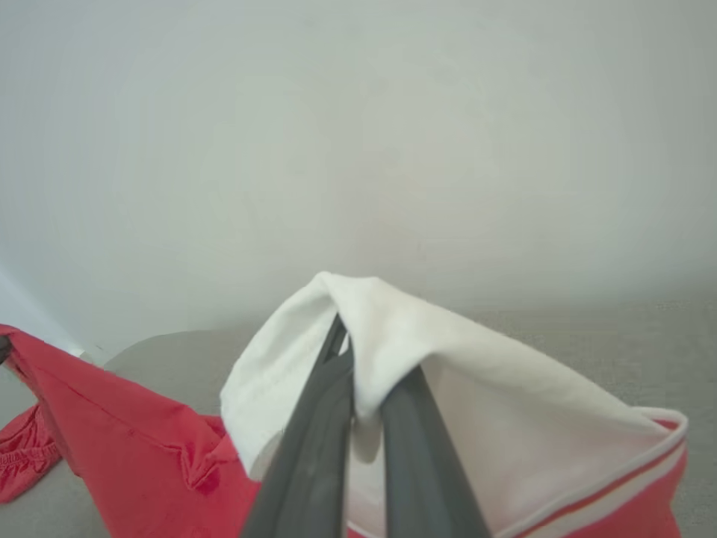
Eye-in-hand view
(1) Of the two, pixel (341, 247) and pixel (73, 241), which is closest to the camera?
Solution: Pixel (341, 247) sits closer.
(2) Report the depth value at pixel (301, 255). Answer in cm.
Solution: It's roughly 68.1 centimetres from the lens.
(3) Pixel (681, 378) is how far from the camera (cm)?
Solution: Around 27.7 centimetres.
(4) Which one is more distant from the lens: pixel (196, 396) or pixel (33, 26)?
Solution: Pixel (33, 26) is more distant.
(5) In this image, is pixel (514, 184) over 26 centimetres away from the camera? True or false?
Solution: true
